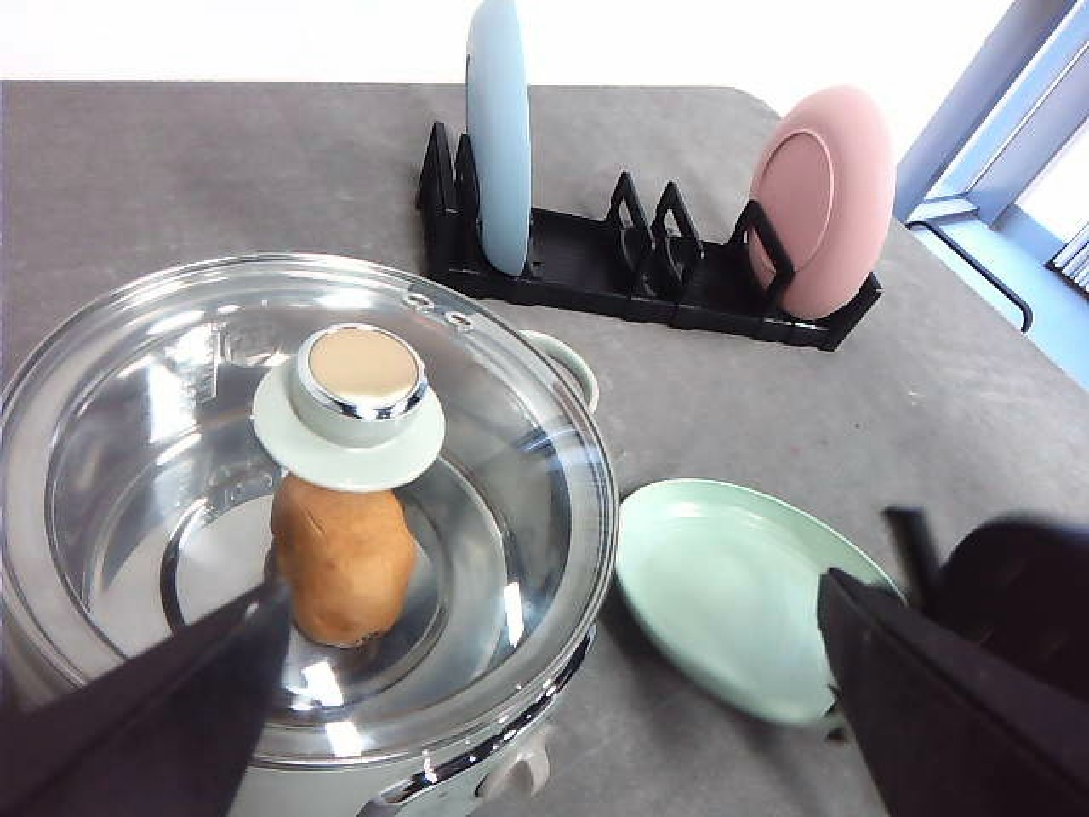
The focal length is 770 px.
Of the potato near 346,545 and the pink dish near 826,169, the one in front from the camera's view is the potato.
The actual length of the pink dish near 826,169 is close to 17.2 centimeters.
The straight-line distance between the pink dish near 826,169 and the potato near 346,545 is 50.8 centimeters.
